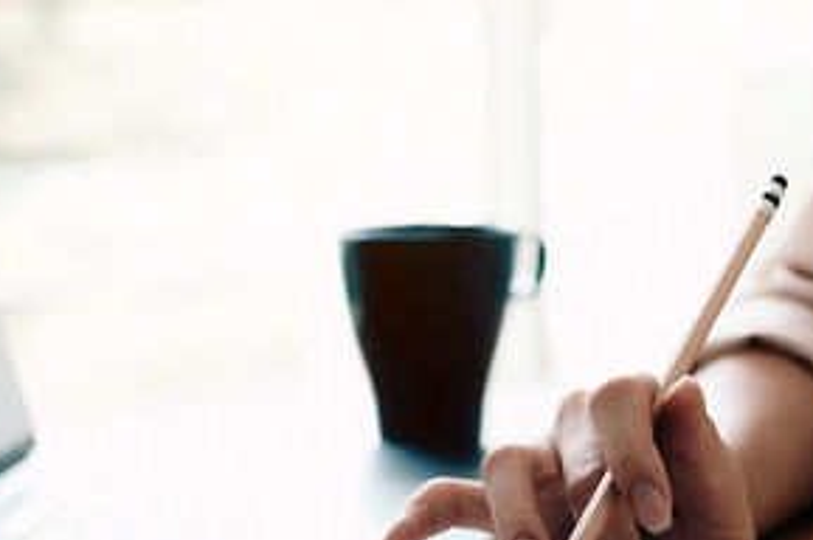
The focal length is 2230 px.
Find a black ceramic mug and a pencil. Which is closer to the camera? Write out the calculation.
Black ceramic mug: at (431, 324), depth ≈ 101.3 cm
Pencil: at (673, 375), depth ≈ 73.8 cm
Depths: 73.8 < 101.3
Closer: pencil
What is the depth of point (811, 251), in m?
1.01
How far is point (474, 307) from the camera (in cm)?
101.3
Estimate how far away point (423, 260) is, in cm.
99.3
